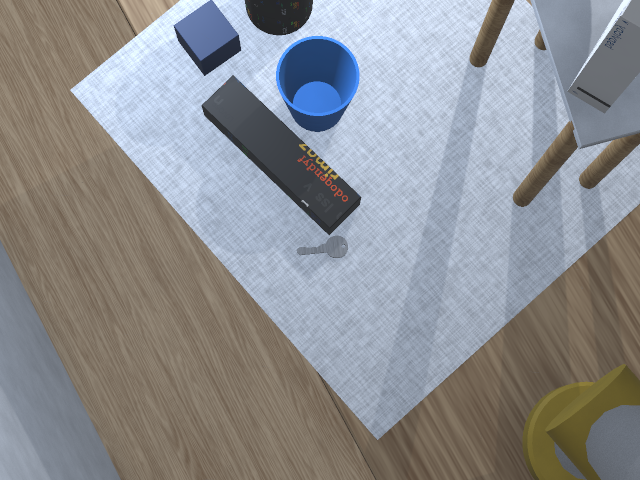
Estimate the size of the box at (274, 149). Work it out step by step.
Real span: about 18.4 cm
Edges: (215, 92), (346, 217)
Span in the image = sqrt((346 - 215)^2 + (217 - 92)^2) = 181 px
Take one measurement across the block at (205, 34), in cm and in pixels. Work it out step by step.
Real span: about 6.1 cm
Edges: (191, 13), (224, 61)
Span in the image = sqrt((224 - 191)^2 + (61 - 13)^2) = 58 px
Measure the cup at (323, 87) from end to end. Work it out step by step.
Real span: about 8.6 cm
Edges: (300, 40), (339, 119)
Span in the image = sqrt((339 - 300)^2 + (119 - 40)^2) = 88 px
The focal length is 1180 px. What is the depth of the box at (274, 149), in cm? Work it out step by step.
Depth = focal length * real span / span in the image = 1180 * 18.4 / 181 = 120.0 cm
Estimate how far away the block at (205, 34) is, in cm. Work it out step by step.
Depth = focal length * real span / span in the image = 1180 * 6.1 / 58 = 124.1 cm
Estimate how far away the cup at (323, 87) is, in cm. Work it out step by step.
Depth = focal length * real span / span in the image = 1180 * 8.6 / 88 = 115.3 cm
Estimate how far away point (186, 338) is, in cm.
190.7
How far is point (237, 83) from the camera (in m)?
1.201
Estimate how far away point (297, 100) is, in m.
1.233
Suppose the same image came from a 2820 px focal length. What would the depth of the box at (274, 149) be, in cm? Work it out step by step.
Depth = focal length * real span / span in the image = 2820 * 18.4 / 181 = 286.7 cm
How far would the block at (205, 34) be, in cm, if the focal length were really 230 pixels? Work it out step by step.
Depth = focal length * real span / span in the image = 230 * 6.1 / 58 = 24.2 cm
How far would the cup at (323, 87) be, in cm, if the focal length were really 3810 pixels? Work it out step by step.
Depth = focal length * real span / span in the image = 3810 * 8.6 / 88 = 372.3 cm
